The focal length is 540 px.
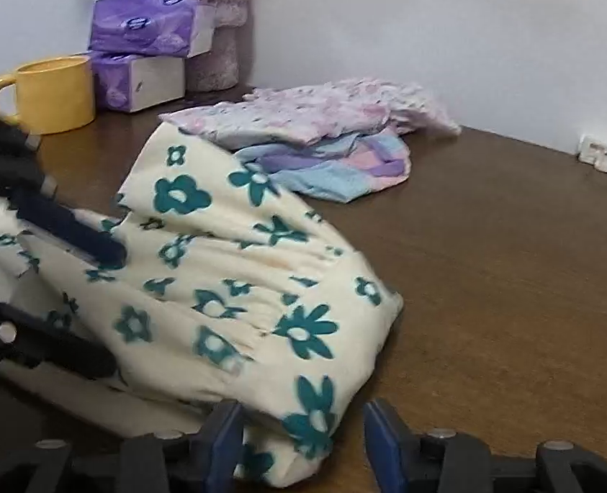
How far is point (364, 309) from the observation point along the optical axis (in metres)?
0.226

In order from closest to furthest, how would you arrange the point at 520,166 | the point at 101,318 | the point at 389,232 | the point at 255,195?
the point at 101,318 → the point at 255,195 → the point at 389,232 → the point at 520,166

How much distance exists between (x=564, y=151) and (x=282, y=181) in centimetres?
40.1

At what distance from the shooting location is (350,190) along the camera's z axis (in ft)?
1.394

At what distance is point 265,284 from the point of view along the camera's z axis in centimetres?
23.5

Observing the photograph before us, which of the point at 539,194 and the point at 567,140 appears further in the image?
the point at 567,140

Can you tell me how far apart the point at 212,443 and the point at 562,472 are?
0.066 metres

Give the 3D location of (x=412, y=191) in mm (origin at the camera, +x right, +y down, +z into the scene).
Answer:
(92, -48, 453)

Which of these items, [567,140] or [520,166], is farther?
[567,140]

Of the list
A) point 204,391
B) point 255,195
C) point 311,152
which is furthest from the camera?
point 311,152

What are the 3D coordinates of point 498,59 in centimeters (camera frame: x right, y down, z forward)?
(24.4, -23.9, 62.1)

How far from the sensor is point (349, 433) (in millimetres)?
214

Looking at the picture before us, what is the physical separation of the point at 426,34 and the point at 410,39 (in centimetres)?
2.4

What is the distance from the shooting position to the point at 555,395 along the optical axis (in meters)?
0.237

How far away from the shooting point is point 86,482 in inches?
3.37

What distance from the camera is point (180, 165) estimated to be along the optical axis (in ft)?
0.904

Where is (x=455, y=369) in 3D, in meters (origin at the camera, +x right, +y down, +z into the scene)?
(0.075, 0.060, 0.254)

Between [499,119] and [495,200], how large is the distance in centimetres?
25.1

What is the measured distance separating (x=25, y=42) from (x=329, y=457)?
3.978 feet

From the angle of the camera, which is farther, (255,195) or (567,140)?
(567,140)

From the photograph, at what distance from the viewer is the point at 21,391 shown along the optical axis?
22.4 centimetres

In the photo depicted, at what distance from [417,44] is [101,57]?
408 millimetres

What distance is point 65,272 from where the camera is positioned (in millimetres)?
228
